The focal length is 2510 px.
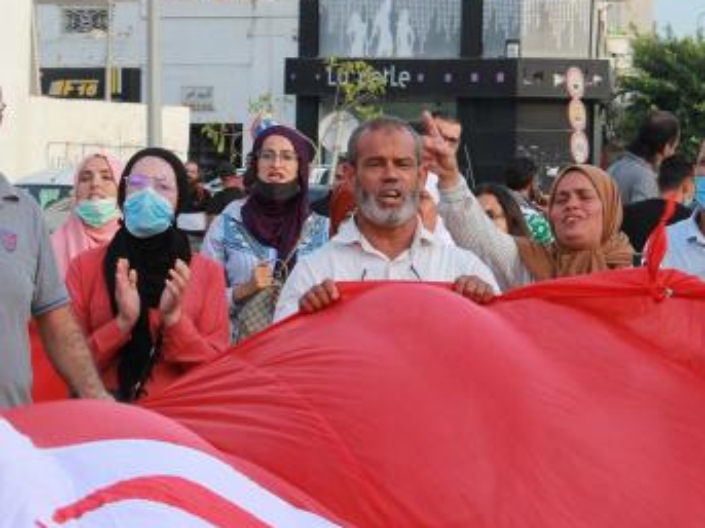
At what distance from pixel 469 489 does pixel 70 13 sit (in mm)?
53127

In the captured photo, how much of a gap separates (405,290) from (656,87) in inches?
2117

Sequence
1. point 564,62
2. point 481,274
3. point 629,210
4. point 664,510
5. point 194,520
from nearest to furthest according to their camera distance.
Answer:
point 194,520
point 664,510
point 481,274
point 629,210
point 564,62

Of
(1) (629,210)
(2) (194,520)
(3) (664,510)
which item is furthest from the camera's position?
(1) (629,210)

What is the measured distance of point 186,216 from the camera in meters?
9.52

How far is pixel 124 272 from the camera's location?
8.40 metres

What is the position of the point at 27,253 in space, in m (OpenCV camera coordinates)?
(-0.92, -0.03, 7.11)

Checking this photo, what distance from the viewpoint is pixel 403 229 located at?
775 centimetres

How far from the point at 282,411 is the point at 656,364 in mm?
1056

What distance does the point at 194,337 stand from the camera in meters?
8.28

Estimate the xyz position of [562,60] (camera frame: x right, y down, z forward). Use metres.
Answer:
(4.59, -4.46, 54.89)

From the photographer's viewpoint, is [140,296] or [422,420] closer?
[422,420]

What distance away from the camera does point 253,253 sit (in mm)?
9831

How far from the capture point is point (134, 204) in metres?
8.54

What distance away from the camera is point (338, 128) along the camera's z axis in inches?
1963

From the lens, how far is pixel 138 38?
2291 inches

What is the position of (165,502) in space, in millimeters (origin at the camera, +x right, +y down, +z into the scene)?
(-408, 521, 5482)

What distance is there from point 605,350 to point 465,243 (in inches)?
83.6

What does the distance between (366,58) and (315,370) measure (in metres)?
49.6

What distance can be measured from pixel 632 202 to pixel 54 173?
2017cm

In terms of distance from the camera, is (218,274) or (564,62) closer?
(218,274)

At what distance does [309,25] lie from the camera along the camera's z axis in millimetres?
57357

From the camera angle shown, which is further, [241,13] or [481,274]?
[241,13]
